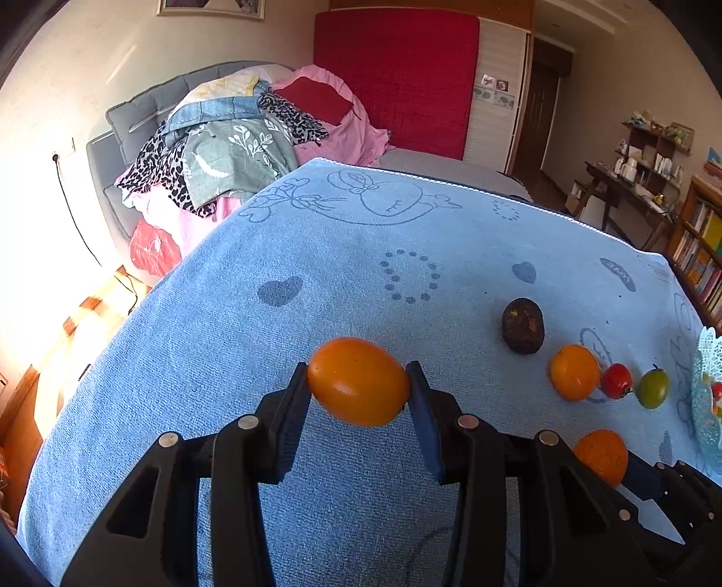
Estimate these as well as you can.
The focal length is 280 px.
Pushing the blue towel near (414, 266) to the orange near (362, 386) moves it, in depth from the camera, closer
Sliding the blue towel near (414, 266) over to the orange near (362, 386) would move it in the image in this vertical direction: down.
